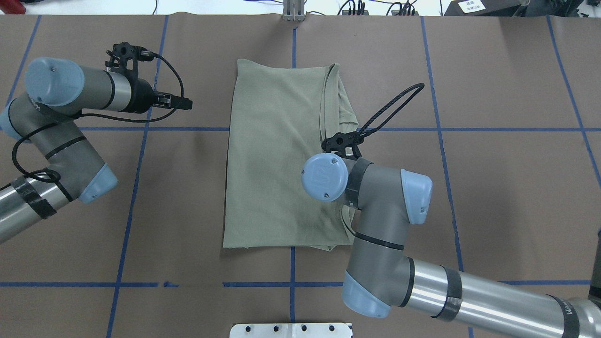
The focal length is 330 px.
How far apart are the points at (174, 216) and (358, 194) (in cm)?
51.3
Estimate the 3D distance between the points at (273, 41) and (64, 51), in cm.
62.7
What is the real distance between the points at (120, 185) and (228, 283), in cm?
37.4
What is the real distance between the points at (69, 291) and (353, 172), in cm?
70.3
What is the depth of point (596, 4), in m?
1.19
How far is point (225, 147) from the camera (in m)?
0.88
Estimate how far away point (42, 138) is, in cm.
57.2
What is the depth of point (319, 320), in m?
0.72
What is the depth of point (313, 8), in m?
1.19
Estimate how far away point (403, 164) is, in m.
0.87
